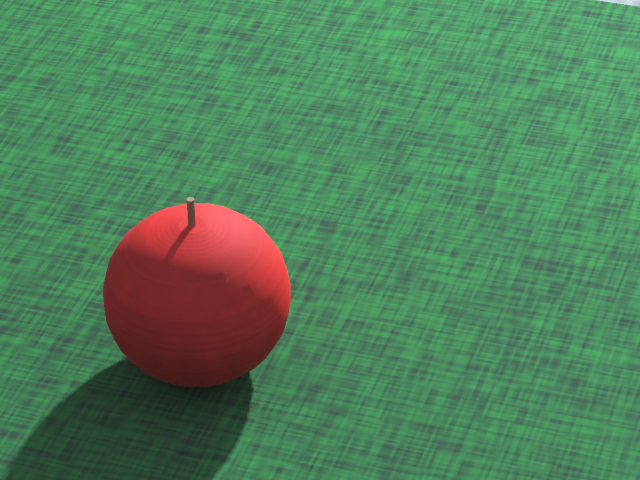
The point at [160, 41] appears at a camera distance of 97 centimeters.
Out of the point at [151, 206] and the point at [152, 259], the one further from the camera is the point at [151, 206].
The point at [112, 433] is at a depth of 77 centimeters.
